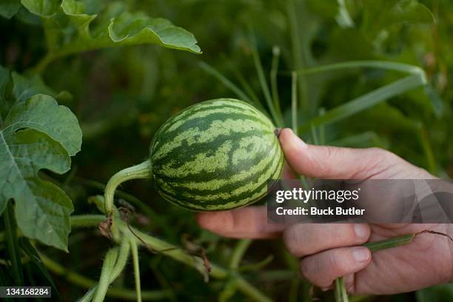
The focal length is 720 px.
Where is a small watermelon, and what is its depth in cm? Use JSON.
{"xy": [211, 156], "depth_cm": 45.1}
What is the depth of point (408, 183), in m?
0.503
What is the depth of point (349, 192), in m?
0.508
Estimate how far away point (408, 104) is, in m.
0.669
